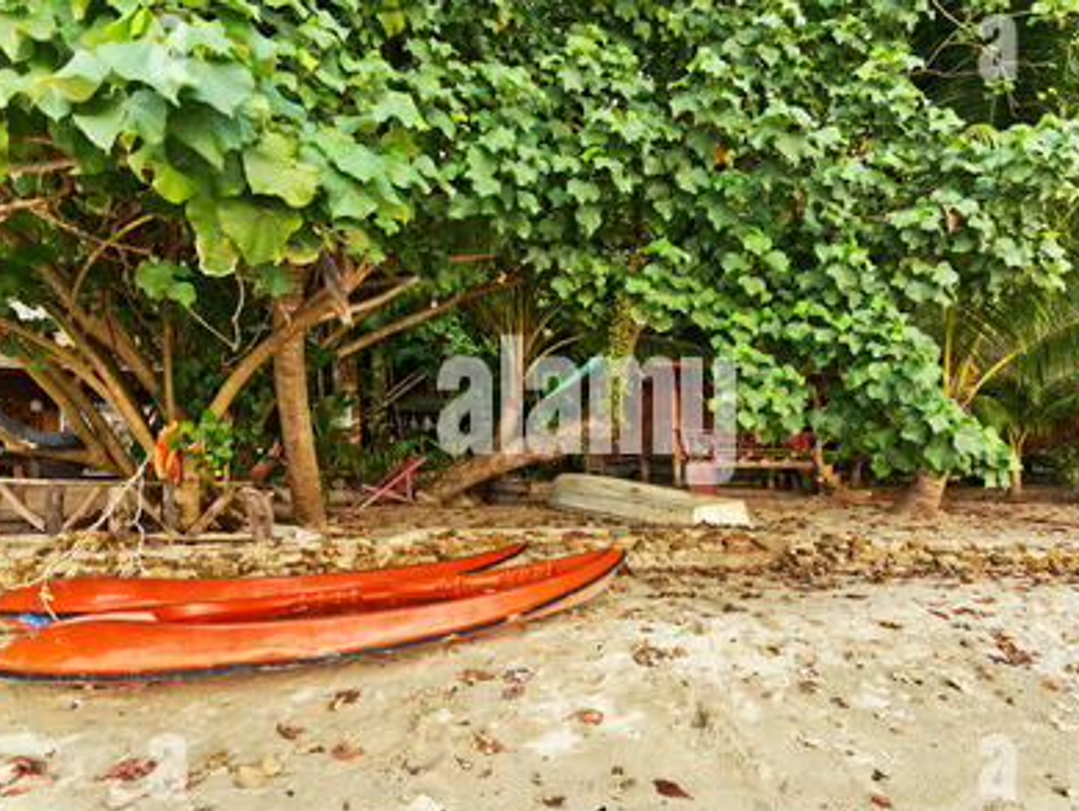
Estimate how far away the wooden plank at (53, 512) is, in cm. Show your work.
Edges: (54, 484), (53, 534)
Actual size ≈ 38.5 cm
Apparent size = √((54 - 53)² + (534 - 484)²) = 50 px
Focal length ≈ 630 px
Distance = focal length × actual size / apparent size = 630 × 38.5 / 50 = 485.1 cm
